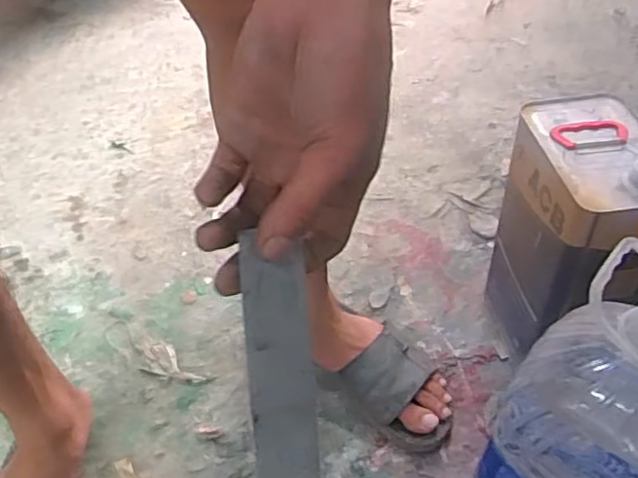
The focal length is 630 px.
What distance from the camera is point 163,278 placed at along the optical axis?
2.893ft

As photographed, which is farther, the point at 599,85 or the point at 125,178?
the point at 599,85

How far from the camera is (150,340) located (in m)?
0.81

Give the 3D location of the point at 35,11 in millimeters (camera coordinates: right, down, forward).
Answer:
(-645, -516, 1451)

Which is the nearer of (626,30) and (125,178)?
(125,178)

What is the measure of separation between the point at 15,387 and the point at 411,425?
41.4cm

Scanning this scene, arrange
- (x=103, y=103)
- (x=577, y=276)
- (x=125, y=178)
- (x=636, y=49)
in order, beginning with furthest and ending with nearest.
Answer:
(x=636, y=49) → (x=103, y=103) → (x=125, y=178) → (x=577, y=276)

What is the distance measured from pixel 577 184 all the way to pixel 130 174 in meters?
0.70

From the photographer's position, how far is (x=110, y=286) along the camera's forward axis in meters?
0.88

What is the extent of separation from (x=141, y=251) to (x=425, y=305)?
41.2 centimetres

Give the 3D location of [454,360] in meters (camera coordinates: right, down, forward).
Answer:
(0.171, 0.154, 0.793)

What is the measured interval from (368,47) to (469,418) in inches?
22.50

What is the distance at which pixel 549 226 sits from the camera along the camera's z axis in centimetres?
62.2

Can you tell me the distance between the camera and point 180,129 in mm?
1128

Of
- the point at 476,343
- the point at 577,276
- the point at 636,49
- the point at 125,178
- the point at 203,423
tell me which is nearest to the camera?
the point at 577,276

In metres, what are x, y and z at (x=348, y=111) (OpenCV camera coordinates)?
(0.012, -0.053, 0.269)

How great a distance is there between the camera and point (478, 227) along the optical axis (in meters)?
0.95

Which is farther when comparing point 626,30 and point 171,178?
point 626,30

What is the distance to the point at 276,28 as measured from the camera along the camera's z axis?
0.27m

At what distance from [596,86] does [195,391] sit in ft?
3.07

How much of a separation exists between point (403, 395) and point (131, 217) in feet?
1.67

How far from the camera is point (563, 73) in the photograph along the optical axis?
121.6 centimetres

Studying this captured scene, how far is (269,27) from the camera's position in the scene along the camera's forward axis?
277 mm
